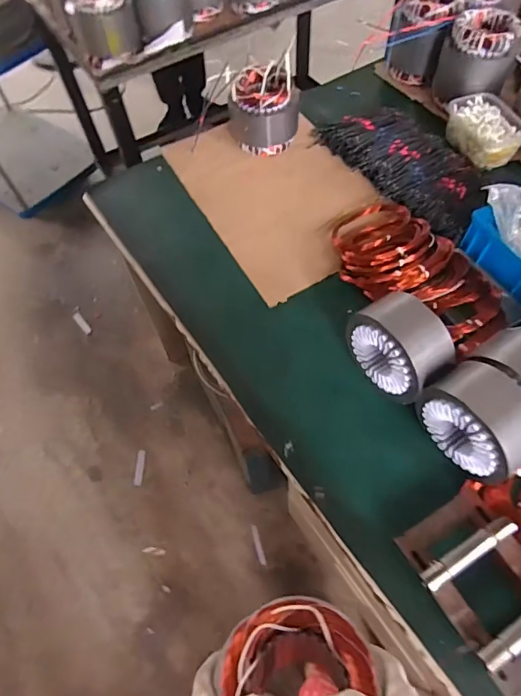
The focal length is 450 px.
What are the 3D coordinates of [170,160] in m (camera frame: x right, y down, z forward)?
(-0.207, -0.432, 1.033)

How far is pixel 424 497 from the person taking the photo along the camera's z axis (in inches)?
27.28

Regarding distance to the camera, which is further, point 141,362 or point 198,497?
point 141,362

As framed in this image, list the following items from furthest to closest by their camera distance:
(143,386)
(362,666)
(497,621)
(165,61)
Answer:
(143,386), (165,61), (497,621), (362,666)

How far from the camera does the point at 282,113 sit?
3.181 ft

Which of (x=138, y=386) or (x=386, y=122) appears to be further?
(x=138, y=386)

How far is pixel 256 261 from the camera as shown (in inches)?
34.85

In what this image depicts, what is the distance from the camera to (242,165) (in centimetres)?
102.9

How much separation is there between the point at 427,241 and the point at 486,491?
447mm

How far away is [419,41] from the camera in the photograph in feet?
3.673

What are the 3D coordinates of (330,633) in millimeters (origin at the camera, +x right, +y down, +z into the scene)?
(63, 255, 400)

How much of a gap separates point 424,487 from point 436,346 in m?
0.234

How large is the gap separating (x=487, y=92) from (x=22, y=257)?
1.845m

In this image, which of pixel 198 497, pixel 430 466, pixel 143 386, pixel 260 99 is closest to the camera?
pixel 430 466

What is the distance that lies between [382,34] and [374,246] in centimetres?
76.2

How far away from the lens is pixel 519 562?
1.865 ft

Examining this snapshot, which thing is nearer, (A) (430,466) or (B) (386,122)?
(A) (430,466)

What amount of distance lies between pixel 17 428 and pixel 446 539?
148.1 cm

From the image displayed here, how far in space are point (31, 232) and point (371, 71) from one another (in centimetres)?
154.9

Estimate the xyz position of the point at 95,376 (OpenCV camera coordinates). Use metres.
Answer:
(-0.620, 0.106, 1.687)

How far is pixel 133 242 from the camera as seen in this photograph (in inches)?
35.62

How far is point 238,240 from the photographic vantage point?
0.919 m

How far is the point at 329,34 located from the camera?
85.04 inches
